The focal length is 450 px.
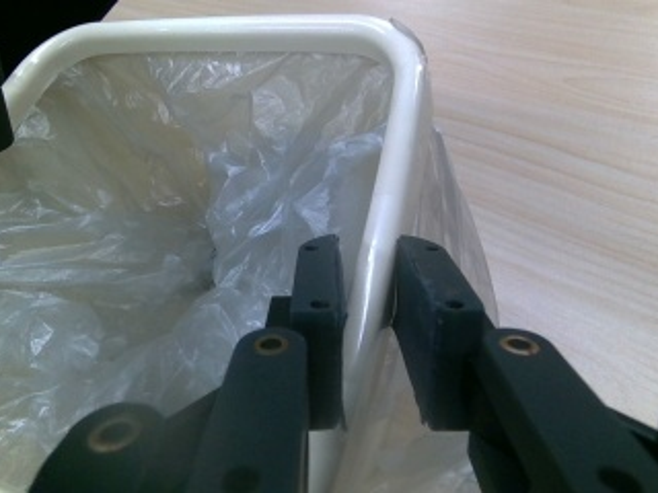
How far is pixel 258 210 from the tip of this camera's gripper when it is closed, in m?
0.09

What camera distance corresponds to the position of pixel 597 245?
0.24 meters

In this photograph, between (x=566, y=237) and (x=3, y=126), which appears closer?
(x=3, y=126)

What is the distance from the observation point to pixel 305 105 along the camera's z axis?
172mm

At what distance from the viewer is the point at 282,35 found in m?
0.16

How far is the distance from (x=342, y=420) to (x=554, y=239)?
201mm

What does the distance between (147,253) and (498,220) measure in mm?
189

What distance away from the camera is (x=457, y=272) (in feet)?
0.28

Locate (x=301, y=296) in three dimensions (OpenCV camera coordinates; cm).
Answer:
(-0.5, 0.9, 8.1)

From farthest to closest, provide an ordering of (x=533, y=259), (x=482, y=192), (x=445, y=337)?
(x=482, y=192), (x=533, y=259), (x=445, y=337)

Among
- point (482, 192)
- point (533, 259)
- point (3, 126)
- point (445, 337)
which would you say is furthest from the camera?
point (482, 192)

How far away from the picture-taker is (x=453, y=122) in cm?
28.8

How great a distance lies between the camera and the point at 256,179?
0.19 m

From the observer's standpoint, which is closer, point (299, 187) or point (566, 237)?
point (299, 187)

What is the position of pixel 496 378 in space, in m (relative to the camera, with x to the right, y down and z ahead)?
(0.025, 0.020, 0.065)

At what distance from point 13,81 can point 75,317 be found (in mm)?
95

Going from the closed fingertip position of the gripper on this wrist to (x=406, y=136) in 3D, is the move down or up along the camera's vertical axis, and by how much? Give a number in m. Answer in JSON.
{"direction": "up", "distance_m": 0.036}

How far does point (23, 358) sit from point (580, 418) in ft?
0.61

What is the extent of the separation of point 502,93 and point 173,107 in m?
0.21

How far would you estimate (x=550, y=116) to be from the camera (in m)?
0.27

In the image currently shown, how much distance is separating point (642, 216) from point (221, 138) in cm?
22.0

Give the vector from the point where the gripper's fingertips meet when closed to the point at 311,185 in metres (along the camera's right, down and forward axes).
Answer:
(-0.015, -0.032, 0.063)

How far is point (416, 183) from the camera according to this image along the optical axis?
11.4cm

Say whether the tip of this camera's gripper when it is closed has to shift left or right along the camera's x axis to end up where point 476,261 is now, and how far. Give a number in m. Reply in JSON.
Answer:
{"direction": "right", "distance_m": 0.073}

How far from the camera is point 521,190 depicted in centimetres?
25.8

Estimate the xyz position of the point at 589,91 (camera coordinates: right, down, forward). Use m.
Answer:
(0.160, -0.096, 0.274)

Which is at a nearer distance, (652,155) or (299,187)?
(299,187)
